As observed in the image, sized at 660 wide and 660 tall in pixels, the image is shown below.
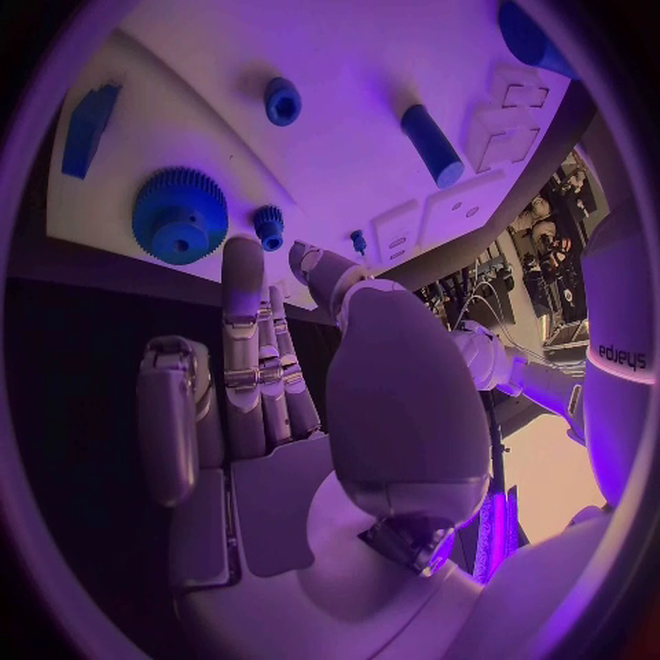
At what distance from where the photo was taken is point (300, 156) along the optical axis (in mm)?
89

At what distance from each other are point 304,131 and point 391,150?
0.06 metres

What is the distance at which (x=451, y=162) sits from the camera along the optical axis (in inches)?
2.39

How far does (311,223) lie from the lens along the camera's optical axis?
6.14 inches

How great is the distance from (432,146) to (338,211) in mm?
95

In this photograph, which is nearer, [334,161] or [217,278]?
[334,161]

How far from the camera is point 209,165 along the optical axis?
7.6 centimetres

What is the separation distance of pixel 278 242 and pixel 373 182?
3.33 inches

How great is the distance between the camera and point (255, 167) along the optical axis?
0.294 ft

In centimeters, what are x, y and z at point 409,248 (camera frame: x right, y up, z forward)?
(12.7, 9.7, 25.1)

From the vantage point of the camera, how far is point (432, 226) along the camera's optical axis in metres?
0.21

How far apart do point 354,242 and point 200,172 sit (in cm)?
15.7

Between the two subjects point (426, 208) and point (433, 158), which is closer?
point (433, 158)

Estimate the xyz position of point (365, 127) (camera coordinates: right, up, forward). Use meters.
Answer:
(0.024, 0.094, 0.082)

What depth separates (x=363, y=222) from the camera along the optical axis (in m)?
0.18

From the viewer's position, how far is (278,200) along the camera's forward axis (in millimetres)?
120

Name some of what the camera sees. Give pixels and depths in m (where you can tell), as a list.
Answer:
- large blue gear [180, 212]: 0.076 m
- small blue gear [268, 222]: 0.122 m
- short blue cylinder [281, 101]
- blue peg [433, 145]: 0.065 m

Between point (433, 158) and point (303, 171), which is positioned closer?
point (433, 158)
